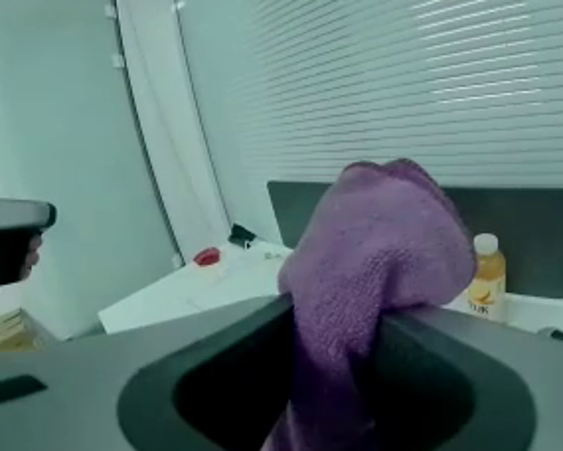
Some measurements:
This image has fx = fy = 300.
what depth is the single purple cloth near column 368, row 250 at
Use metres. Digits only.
0.097
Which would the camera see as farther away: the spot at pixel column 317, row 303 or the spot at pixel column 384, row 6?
spot at pixel column 384, row 6
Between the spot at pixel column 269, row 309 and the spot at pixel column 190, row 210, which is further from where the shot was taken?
spot at pixel column 190, row 210
